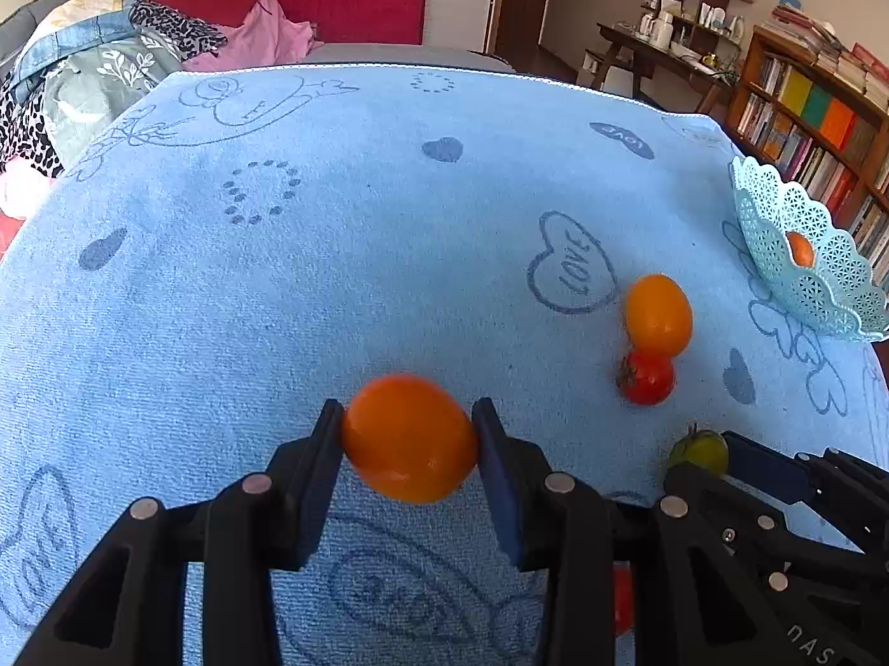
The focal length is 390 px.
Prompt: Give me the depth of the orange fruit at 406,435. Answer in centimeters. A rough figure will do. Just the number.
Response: 10

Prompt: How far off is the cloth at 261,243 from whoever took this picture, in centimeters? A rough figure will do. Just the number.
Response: 19

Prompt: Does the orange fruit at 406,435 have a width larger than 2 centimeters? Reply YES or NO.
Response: YES.

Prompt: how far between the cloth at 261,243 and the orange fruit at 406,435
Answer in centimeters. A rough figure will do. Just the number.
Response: 14

